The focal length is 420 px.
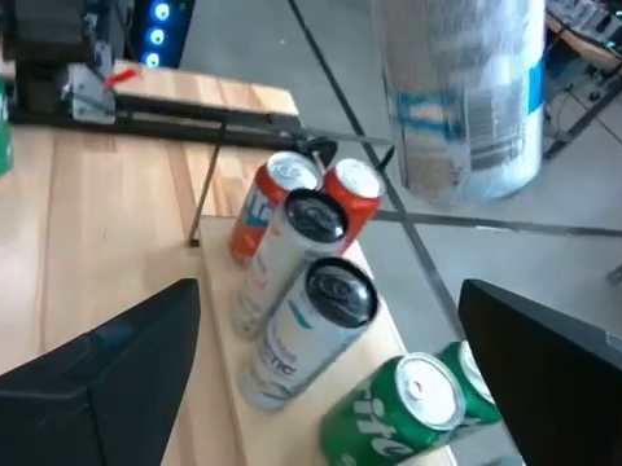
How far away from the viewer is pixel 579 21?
8.970ft

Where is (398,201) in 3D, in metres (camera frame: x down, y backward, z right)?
(-0.167, -2.223, 0.457)

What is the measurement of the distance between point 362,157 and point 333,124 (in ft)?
0.917

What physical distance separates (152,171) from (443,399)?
441mm

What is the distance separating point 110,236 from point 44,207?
0.077 meters

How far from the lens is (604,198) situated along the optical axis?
328.6 cm

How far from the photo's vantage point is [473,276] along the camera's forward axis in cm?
205.9

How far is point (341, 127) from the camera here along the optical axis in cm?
250.0

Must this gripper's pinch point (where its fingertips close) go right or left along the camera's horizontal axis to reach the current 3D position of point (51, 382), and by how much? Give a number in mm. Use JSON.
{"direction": "left", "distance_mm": 44}

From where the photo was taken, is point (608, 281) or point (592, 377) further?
point (608, 281)

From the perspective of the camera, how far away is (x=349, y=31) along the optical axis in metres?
3.558

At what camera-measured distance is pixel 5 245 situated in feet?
1.342

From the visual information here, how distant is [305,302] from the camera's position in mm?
263

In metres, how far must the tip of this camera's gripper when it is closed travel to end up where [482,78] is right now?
0.085

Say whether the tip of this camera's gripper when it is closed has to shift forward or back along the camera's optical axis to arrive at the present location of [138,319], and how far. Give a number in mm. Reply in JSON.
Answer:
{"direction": "back", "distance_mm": 30}

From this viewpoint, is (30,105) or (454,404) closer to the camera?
(454,404)

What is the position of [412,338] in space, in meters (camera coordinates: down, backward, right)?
(0.412, -1.657, 0.396)

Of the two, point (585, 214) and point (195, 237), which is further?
point (585, 214)

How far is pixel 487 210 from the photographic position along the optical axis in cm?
251.2

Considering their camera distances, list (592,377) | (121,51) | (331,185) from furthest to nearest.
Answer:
(121,51) > (331,185) > (592,377)

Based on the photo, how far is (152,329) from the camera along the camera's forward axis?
0.250 feet

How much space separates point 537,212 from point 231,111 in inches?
101.94

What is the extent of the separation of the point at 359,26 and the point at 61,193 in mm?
3774

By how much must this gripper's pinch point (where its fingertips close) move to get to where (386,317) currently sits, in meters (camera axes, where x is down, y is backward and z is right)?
(0.080, -0.378, 0.079)

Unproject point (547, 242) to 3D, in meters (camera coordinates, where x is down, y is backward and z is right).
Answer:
(0.057, -2.529, 1.408)

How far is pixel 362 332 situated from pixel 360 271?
0.140 feet

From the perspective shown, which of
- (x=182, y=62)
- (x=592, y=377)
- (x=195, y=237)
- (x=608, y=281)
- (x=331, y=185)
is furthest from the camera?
(x=608, y=281)
